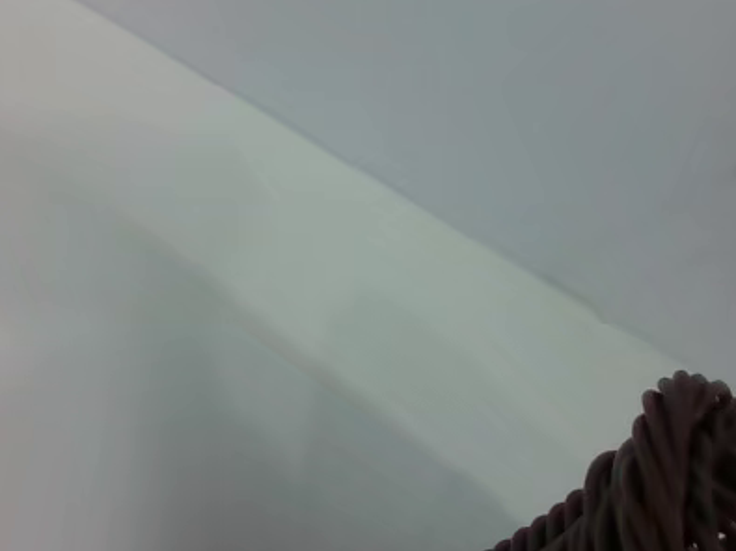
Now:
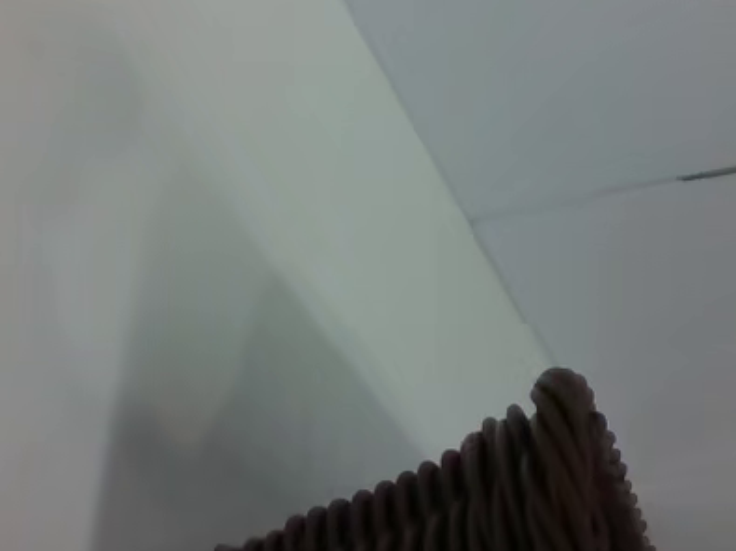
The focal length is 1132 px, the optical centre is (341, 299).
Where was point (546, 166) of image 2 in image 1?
[603, 218]
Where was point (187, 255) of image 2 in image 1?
[224, 528]
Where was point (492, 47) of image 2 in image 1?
[499, 143]
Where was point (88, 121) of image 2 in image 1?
[85, 468]
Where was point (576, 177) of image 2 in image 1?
[637, 217]
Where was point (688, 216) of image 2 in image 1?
out of view
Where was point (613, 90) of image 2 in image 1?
[635, 136]
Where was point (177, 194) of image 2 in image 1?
[199, 476]
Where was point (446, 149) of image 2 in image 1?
[499, 236]
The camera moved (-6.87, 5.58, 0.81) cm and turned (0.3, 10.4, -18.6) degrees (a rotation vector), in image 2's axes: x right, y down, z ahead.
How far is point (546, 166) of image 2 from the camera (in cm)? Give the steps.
In image 1: (603, 218)
Lens distortion: small
Without the rotation = (603, 218) rotated by (-0.3, -10.4, 18.6) degrees = (407, 279)
Shift in x = 407 - 546 = -139 px
Pixels from centre = 407 - 341 = 66 px
Depth = (focal length * move right - pixels from centre * move ahead) / shift = (1132 * (-6.87) - 66 * 0.81) / (-139) = (-7776.84 - 53.46) / (-139) = -7830.3 / (-139) = 56.3 cm
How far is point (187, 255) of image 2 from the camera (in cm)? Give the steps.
In image 1: (224, 528)
Lens distortion: small
Without the rotation = (224, 528) rotated by (-0.3, -10.4, 18.6) degrees = (-59, 458)
Shift in x = -59 - 187 = -246 px
Pixels from centre = -59 - 341 = -400 px
Depth = (focal length * move right - pixels from centre * move ahead) / shift = (1132 * (-6.87) - (-400) * 0.81) / (-246) = (-7776.84 - (-324)) / (-246) = -7452.84 / (-246) = 30.3 cm
